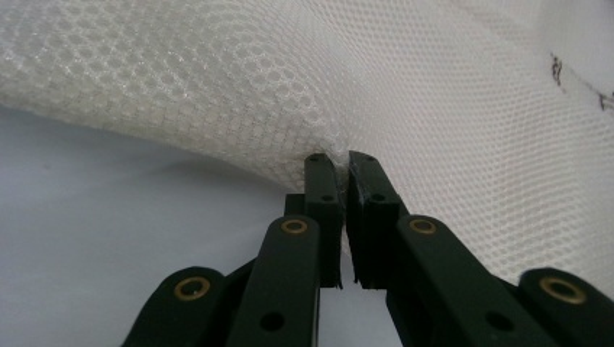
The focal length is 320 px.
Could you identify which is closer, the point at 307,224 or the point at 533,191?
the point at 307,224

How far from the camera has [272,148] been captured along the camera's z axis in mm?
116

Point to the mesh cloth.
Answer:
(435, 109)

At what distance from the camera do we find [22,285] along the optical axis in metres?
0.108

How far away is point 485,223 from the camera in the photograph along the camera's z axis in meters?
0.170

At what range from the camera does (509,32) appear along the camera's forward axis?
0.232 m

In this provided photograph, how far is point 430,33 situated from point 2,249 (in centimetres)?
23.9

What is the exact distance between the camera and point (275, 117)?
4.32 inches

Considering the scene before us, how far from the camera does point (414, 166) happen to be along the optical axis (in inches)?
6.73

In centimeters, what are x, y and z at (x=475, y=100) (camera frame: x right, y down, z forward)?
(11.1, -4.8, 20.7)

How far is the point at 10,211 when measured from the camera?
113mm

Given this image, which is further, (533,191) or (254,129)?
(533,191)

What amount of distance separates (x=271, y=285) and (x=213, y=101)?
0.226 ft

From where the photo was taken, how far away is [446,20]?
8.26 inches

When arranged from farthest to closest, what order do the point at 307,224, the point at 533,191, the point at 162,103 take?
the point at 533,191 > the point at 162,103 > the point at 307,224

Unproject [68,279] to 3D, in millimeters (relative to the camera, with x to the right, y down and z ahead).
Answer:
(-86, 38, 112)

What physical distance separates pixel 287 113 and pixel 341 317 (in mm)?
92

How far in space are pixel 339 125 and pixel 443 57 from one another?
0.124 m
